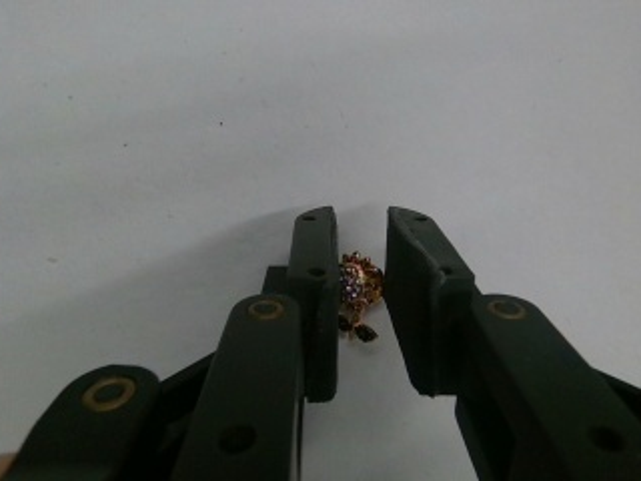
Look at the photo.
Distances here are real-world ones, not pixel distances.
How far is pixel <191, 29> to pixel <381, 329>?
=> 0.096 metres
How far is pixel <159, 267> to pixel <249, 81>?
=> 0.057 metres
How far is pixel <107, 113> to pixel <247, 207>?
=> 0.043 metres
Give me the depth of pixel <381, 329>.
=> 0.103 metres
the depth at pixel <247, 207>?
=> 0.114 metres
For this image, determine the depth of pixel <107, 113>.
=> 0.111 metres
